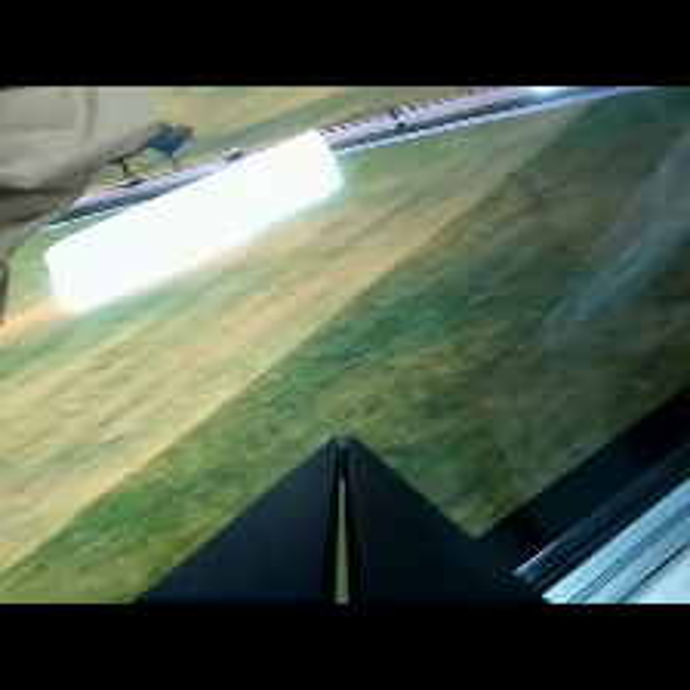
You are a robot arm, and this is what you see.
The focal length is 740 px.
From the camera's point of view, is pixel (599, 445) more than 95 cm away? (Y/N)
N
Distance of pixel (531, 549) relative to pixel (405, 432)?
About 12.9 cm
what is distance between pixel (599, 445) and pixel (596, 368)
About 6.1 cm
